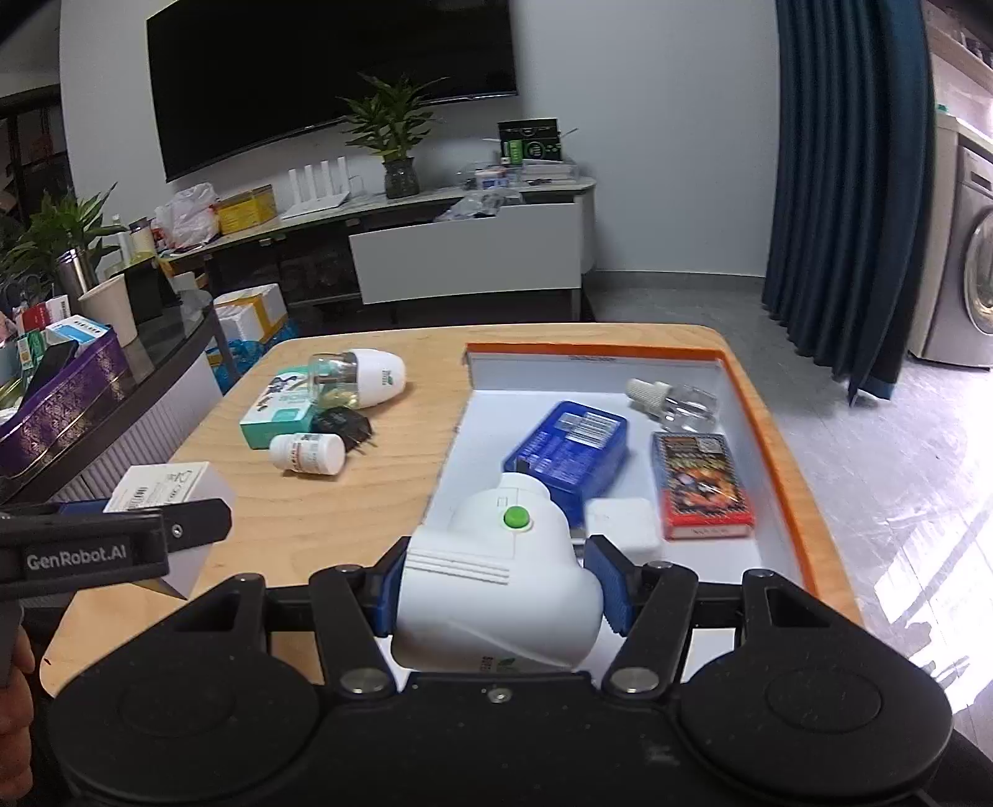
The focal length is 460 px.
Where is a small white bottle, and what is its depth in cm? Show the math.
Position in the image: (291, 452)
Edges: (306, 473), (307, 433)
Apparent size = sqrt((307 - 306)^2 + (473 - 433)^2) = 40 px
True size: about 3.1 cm
Depth = focal length * true size / apparent size = 460 * 3.1 / 40 = 35.6 cm
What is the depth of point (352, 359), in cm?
38.5
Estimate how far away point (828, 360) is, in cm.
109.6
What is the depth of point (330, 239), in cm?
124.5
